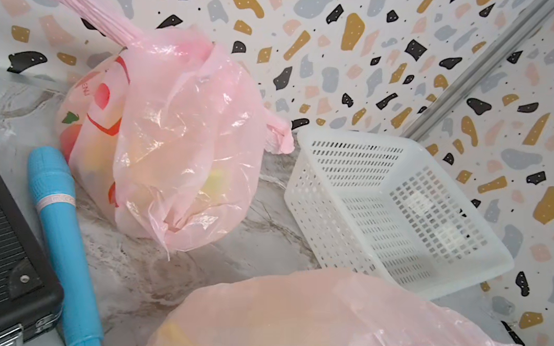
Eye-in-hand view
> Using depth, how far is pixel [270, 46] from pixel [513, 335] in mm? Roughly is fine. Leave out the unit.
680
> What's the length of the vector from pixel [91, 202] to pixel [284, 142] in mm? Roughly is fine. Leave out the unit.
238
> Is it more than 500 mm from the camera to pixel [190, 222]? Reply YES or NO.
NO.
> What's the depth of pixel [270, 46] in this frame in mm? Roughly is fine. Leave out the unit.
619
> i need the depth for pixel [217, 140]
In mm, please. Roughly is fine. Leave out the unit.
336
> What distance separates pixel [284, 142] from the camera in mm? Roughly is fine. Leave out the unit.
447
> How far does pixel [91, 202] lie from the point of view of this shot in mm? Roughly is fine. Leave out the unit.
373
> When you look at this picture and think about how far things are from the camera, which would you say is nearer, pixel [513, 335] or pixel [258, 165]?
pixel [258, 165]
